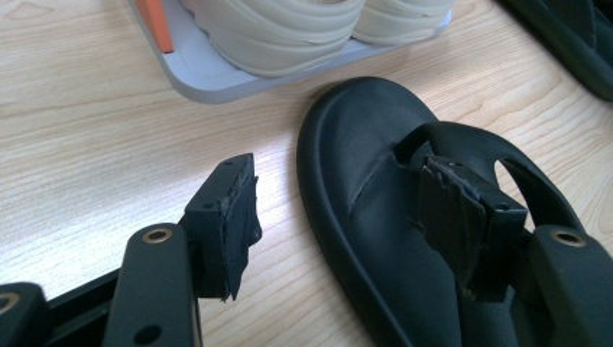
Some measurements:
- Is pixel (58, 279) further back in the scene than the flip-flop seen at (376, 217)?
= no
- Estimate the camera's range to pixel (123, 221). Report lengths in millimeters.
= 143
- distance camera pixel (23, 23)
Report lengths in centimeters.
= 16.4
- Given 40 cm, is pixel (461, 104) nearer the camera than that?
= yes
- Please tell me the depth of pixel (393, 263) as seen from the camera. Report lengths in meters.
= 0.154
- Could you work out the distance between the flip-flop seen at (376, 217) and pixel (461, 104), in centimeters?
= 14.2
